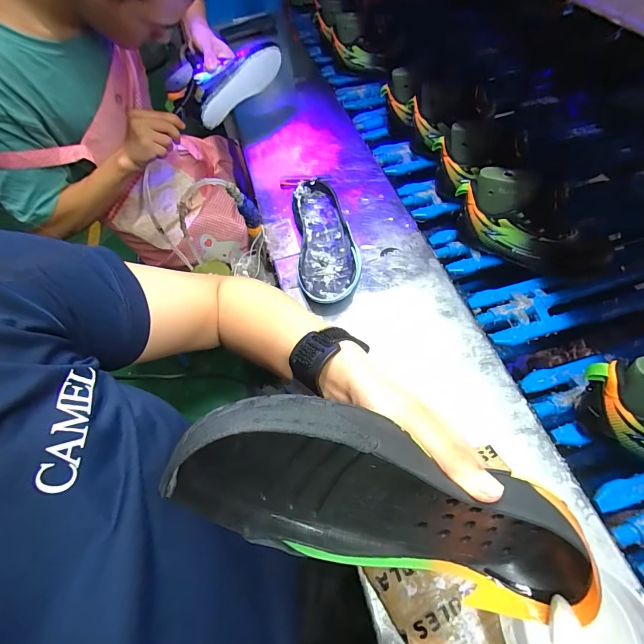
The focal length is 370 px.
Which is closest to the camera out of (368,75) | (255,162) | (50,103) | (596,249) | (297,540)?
(297,540)

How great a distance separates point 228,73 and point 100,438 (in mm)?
717

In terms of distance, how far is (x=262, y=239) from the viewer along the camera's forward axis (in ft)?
2.048

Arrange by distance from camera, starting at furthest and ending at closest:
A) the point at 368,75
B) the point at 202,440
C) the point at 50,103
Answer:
the point at 368,75
the point at 50,103
the point at 202,440

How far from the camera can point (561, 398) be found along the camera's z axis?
0.441 m

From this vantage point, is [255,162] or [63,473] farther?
[255,162]

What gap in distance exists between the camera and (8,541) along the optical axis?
0.491ft

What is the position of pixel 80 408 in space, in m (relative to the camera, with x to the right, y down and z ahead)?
(-0.120, 0.043, 0.187)

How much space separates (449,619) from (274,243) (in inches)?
20.50

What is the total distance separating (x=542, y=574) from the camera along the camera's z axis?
0.220m

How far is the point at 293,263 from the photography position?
57.8cm

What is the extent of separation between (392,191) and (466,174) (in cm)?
12.6

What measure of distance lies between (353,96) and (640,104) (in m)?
0.636

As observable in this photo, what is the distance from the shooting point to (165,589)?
0.603 feet

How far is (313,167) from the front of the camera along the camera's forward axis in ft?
2.311

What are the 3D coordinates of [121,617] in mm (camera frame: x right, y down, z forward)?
(-90, 133, 167)

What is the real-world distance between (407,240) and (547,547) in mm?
456

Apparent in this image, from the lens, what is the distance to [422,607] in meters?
0.318

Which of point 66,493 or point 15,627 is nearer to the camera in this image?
point 15,627

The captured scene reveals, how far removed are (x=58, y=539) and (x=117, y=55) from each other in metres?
0.783

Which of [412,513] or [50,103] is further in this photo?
[50,103]

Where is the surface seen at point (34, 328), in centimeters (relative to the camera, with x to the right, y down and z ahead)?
(-14.6, 0.3, 19.2)

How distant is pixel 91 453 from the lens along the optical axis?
179 mm
